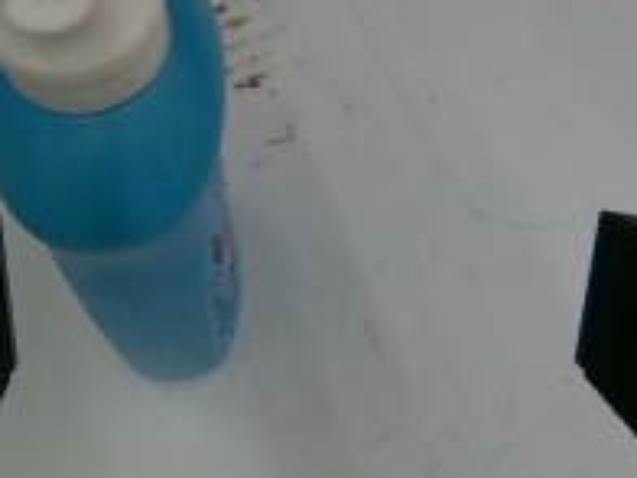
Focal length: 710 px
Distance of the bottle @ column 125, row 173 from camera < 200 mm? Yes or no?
Yes

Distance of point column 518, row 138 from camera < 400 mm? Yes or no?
Yes

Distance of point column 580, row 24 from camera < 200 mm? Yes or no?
No

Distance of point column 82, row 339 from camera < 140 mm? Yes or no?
No

